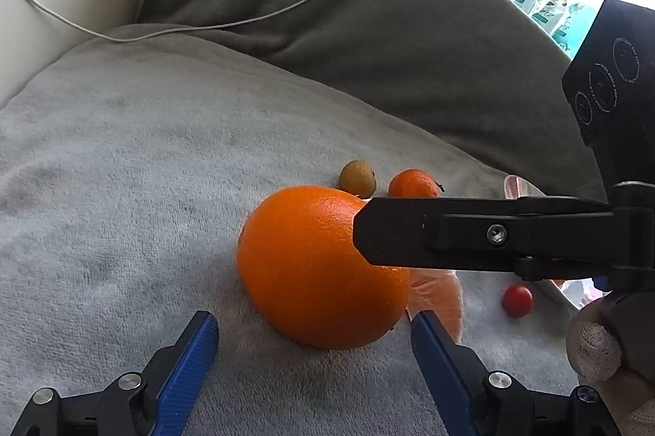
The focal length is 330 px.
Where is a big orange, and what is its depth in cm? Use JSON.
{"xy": [317, 270], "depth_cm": 11.0}
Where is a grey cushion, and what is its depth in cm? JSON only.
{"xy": [375, 15], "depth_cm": 28.3}
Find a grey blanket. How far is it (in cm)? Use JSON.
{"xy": [110, 206], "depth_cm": 13.7}
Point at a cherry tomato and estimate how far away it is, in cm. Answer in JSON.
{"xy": [517, 300], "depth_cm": 20.4}
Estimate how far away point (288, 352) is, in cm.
13.1
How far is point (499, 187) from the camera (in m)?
0.337
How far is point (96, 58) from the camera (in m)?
0.199
